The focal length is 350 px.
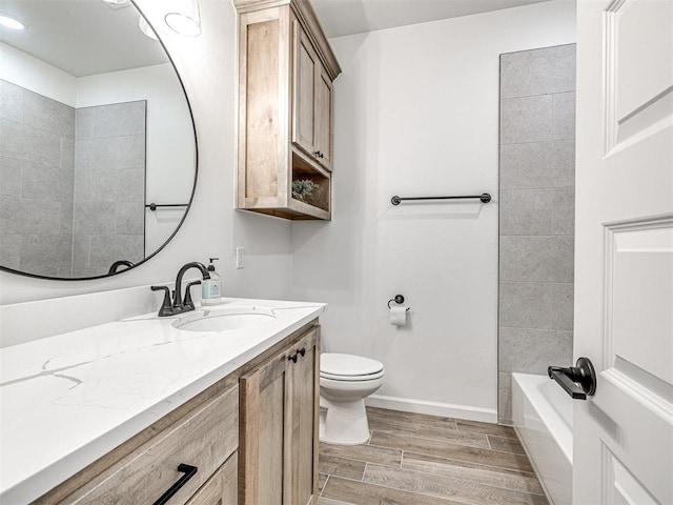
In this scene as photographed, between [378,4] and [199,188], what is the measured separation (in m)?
1.69

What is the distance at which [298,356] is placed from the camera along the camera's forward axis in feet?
3.80

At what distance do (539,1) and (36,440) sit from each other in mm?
2996

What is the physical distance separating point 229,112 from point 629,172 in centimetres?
168

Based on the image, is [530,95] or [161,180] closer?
[161,180]

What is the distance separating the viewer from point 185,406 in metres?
0.64

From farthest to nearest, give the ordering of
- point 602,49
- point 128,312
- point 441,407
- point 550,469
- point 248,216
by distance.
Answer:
point 441,407
point 248,216
point 550,469
point 128,312
point 602,49

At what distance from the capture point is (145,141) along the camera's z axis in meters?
1.28

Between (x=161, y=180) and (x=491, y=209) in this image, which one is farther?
(x=491, y=209)

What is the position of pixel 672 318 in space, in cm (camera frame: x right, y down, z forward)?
(42, 8, 44)

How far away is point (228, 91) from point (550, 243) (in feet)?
6.69

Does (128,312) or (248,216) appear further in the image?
(248,216)

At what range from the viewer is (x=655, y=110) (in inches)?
19.0

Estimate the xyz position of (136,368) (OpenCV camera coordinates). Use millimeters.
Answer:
(-385, 223, 677)

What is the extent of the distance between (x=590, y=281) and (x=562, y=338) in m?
1.82

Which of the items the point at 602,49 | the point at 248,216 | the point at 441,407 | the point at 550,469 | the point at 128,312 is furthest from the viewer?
the point at 441,407

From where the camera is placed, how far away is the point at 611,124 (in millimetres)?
597

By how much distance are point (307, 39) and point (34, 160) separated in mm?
1550

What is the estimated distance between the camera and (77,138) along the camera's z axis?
3.37 feet

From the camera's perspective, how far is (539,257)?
218 centimetres

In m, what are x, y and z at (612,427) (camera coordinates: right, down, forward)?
(0.45, 0.29, 0.57)

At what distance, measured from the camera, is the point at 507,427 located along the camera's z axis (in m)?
2.21

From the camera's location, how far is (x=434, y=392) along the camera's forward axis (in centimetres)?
238
